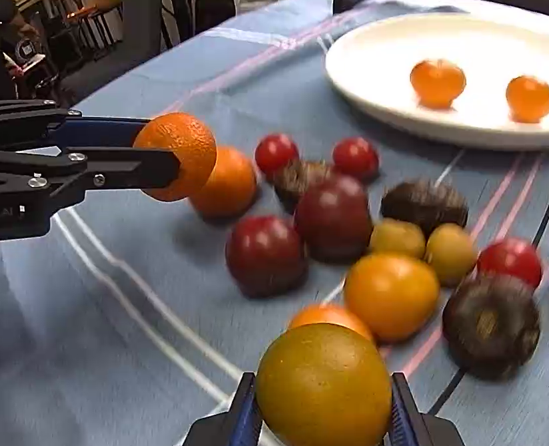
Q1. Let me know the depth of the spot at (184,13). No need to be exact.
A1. Around 1777 mm

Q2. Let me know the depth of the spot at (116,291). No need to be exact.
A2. Around 227 mm

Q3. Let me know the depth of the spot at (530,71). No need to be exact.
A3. Around 315 mm

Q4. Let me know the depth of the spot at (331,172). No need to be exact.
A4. Around 241 mm

